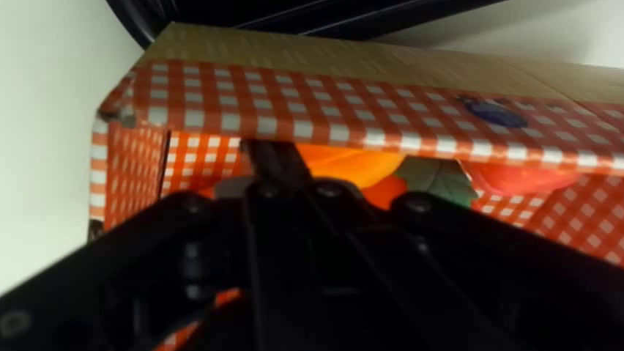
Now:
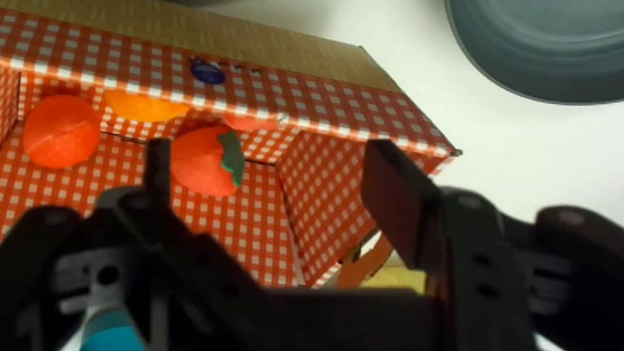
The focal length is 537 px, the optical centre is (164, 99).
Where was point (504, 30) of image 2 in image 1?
out of view
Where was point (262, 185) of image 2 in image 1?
hidden
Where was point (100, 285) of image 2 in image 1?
on the gripper
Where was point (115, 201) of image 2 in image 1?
on the gripper
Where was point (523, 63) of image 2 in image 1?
out of view
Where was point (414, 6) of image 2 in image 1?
out of view
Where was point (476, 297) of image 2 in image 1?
on the gripper
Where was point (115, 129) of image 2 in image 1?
hidden
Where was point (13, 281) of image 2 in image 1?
on the gripper
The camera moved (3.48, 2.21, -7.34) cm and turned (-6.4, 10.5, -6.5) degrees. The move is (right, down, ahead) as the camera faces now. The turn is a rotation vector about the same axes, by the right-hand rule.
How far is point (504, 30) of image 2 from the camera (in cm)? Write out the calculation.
Match in image 1: out of view, so can't triangulate
Depth by eye ≈ 37.0 cm
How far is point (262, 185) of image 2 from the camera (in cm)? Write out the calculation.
Match in image 1: hidden, so can't triangulate
Depth by eye ≈ 40.4 cm
